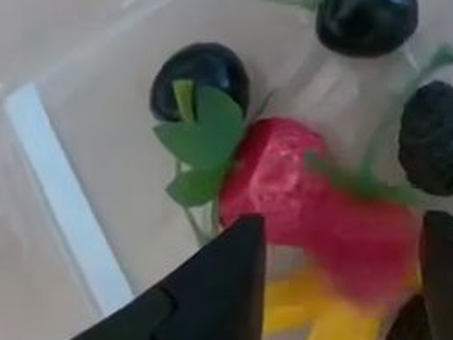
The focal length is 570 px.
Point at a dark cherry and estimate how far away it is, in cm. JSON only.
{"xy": [207, 62], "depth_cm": 14.4}
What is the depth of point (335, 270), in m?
0.139
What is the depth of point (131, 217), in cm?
17.1
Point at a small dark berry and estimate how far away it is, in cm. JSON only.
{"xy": [448, 148], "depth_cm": 13.0}
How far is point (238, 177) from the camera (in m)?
0.140
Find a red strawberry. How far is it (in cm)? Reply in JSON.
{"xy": [272, 189], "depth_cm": 13.7}
